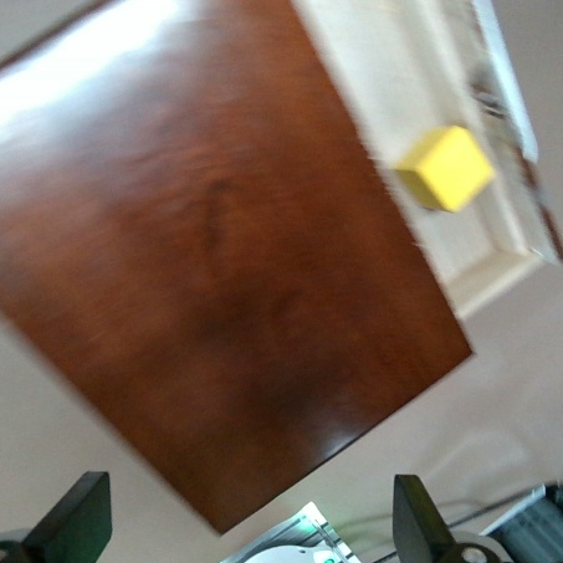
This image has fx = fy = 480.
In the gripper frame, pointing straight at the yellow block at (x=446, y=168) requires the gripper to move up.
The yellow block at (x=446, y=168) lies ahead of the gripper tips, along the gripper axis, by 23.9 cm.
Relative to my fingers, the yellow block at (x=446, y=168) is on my right.
